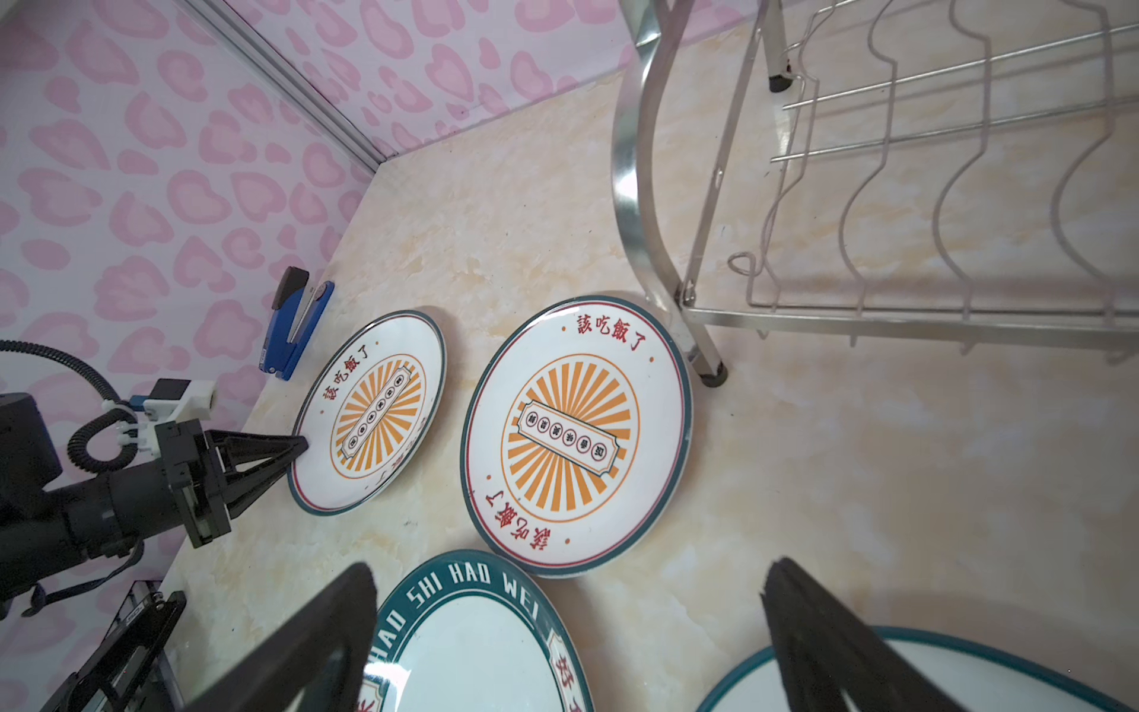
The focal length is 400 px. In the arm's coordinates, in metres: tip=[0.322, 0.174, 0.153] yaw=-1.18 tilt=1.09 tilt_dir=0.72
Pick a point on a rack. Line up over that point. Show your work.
Rack: at (963, 270)
Going straight down, the gripper lands at: (714, 595)
Gap right in the image ~ 0.149 m
Gap up in the image ~ 0.130 m
Image right, in the arm's axes = (cos(yaw), sin(yaw)) = (cos(-1.18), sin(-1.18)) = (0.381, -0.925)
Image up, in the arm's axes = (-sin(yaw), cos(yaw)) = (0.925, 0.381)
Move = gap right * image right + gap up * image up = 0.149 * (0.381, -0.925) + 0.130 * (0.925, 0.381) = (0.177, -0.088) m
New position = tip + move = (0.322, 0.174) + (0.177, -0.088) = (0.499, 0.086) m
Length of the move = sqrt(0.177**2 + (-0.088)**2) = 0.198 m
Lined up before the move (within 0.02 m)? 0.198 >= 0.02, so no
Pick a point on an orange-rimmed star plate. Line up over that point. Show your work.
Orange-rimmed star plate: at (369, 406)
Going straight down, the gripper lands at: (714, 595)
Gap right in the image ~ -0.325 m
Gap up in the image ~ 0.172 m
Image right, in the arm's axes = (cos(yaw), sin(yaw)) = (cos(-1.18), sin(-1.18)) = (0.381, -0.925)
Image up, in the arm's axes = (-sin(yaw), cos(yaw)) = (0.925, 0.381)
Move = gap right * image right + gap up * image up = -0.325 * (0.381, -0.925) + 0.172 * (0.925, 0.381) = (0.035, 0.366) m
New position = tip + move = (0.322, 0.174) + (0.035, 0.366) = (0.357, 0.540) m
Length of the move = sqrt(0.035**2 + 0.366**2) = 0.368 m
Lined up before the move (within 0.02 m)? 0.368 >= 0.02, so no
